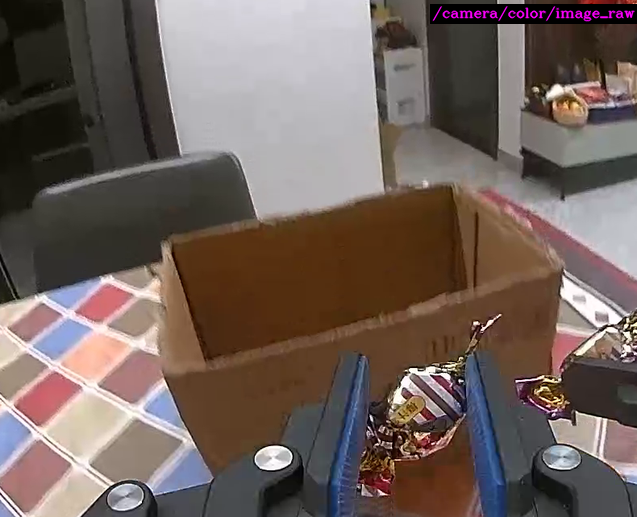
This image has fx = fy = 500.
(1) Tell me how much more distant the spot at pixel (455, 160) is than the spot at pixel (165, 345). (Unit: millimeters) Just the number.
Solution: 2662
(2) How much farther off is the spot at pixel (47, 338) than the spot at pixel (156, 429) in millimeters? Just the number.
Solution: 144
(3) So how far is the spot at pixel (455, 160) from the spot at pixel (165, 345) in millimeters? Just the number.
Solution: 2888
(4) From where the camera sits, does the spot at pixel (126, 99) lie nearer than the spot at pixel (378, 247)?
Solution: No.
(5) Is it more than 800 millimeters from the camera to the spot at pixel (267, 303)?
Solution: No.
